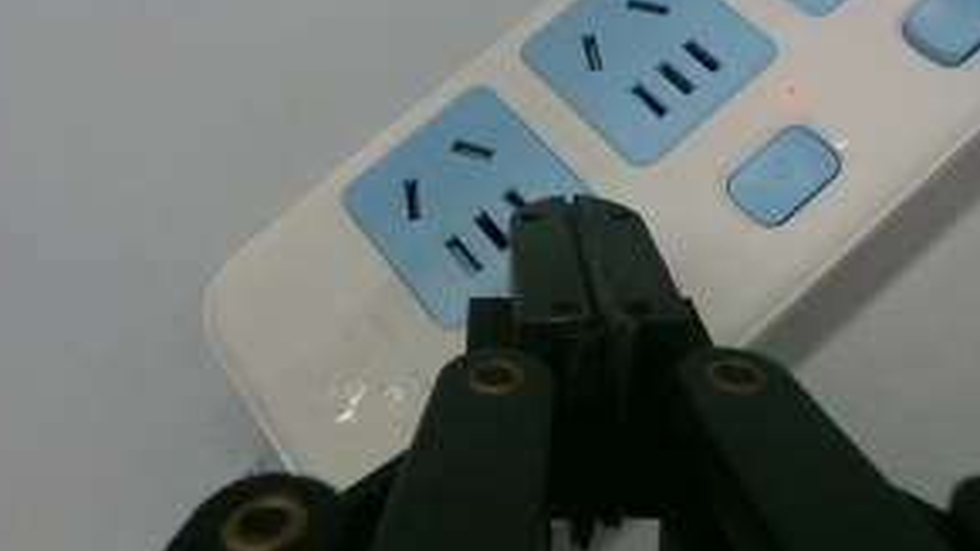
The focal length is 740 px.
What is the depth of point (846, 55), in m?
0.127
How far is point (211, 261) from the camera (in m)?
0.166
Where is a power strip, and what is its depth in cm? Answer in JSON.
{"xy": [745, 86], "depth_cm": 12.8}
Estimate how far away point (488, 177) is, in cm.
12.9
